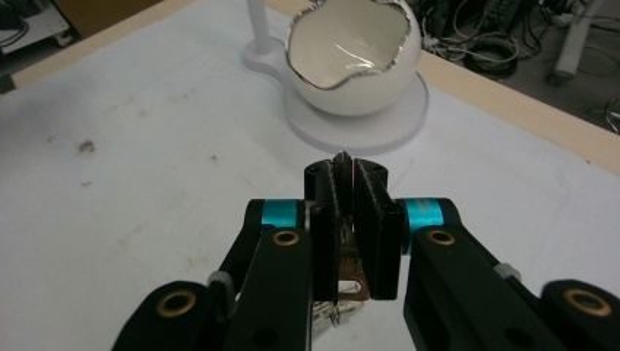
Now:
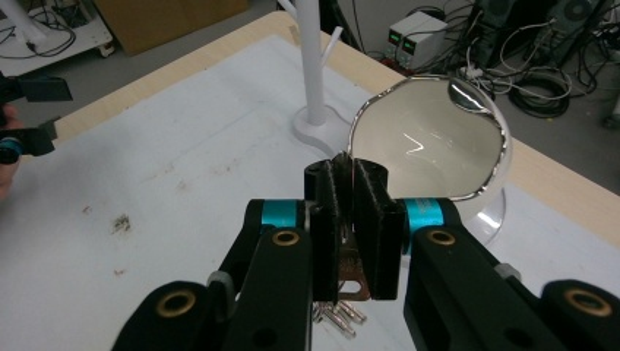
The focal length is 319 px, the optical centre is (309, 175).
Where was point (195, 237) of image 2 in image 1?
[156, 151]
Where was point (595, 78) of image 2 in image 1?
[540, 41]
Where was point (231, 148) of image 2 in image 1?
[187, 80]
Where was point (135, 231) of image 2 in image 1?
[99, 151]
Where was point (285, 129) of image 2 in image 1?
[237, 61]
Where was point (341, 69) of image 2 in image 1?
[289, 13]
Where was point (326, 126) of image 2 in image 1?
[274, 54]
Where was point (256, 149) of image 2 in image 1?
[211, 79]
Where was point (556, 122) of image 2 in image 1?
[506, 81]
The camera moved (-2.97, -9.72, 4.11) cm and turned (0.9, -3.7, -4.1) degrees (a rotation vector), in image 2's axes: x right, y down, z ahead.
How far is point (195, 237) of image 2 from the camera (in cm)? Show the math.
In image 1: (156, 151)
Lens distortion: small
Without the rotation = (156, 151) rotated by (-0.9, 3.7, 4.1) degrees = (183, 147)
Disparity in y = 147 - 237 = -90 px
Pixels from centre = 147 - 175 = -28 px
Depth = (focal length · move down - pixels from centre · move ahead) / disparity = (319 · (-9.72) - (-28) · 4.11) / (-90) = (-3100.68 - (-115.08)) / (-90) = -2985.6 / (-90) = 33.2 cm
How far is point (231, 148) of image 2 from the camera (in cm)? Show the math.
In image 1: (187, 80)
Lens distortion: small
Without the rotation = (187, 80) rotated by (-0.9, 3.7, 4.1) degrees = (217, 80)
Disparity in y = 80 - 148 = -68 px
Pixels from centre = 80 - 175 = -95 px
Depth = (focal length · move down - pixels from centre · move ahead) / disparity = (319 · (-9.72) - (-95) · 4.11) / (-68) = (-3100.68 - (-390.45)) / (-68) = -2710.23 / (-68) = 39.9 cm
